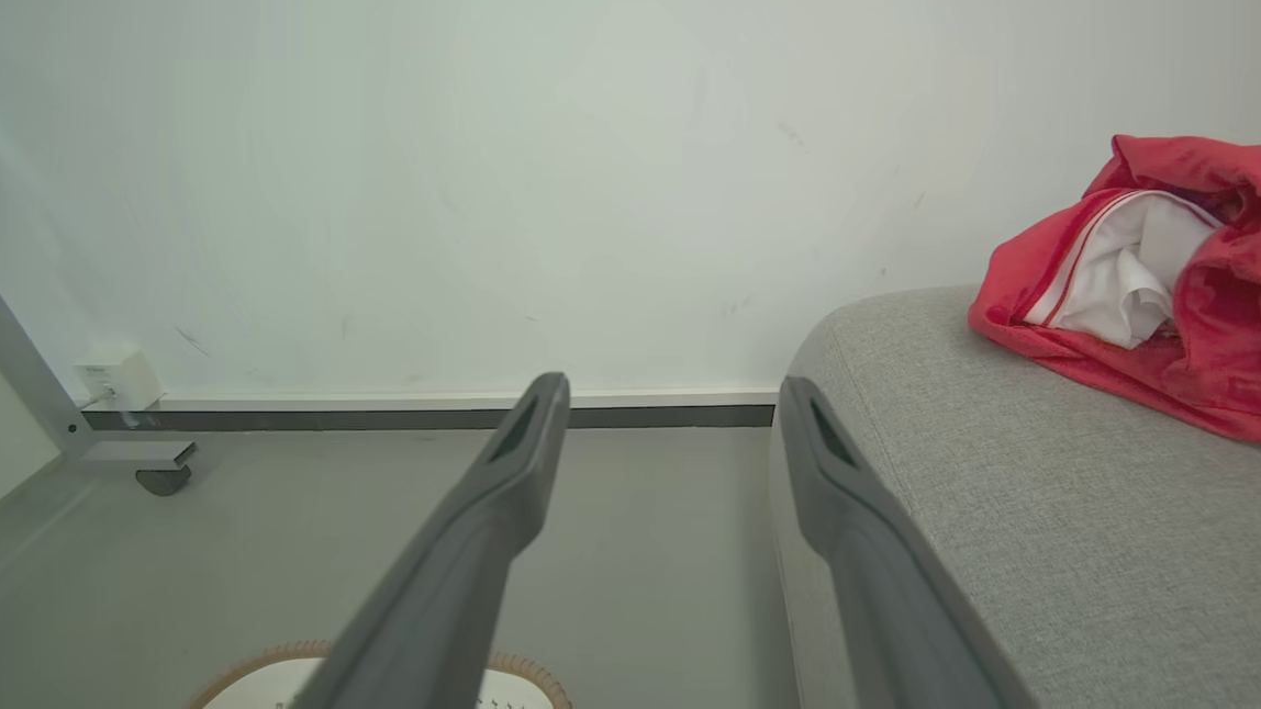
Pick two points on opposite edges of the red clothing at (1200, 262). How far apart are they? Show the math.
Actual size ≈ 13.7 cm
Endpoints: (1171, 414), (1224, 143)
Apparent size = √((1224 − 1171)² + (414 − 143)²) = 276 px
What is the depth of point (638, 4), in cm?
56.1
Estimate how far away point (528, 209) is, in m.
0.680
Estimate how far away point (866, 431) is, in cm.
33.9
